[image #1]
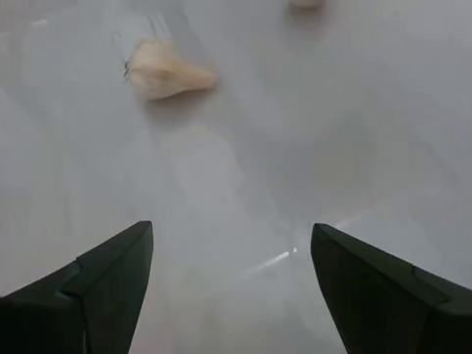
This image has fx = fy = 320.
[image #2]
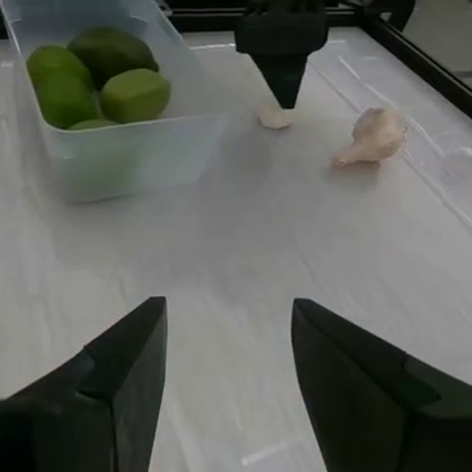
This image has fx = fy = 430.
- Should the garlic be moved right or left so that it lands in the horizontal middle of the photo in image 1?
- right
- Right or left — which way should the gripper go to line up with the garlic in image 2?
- right
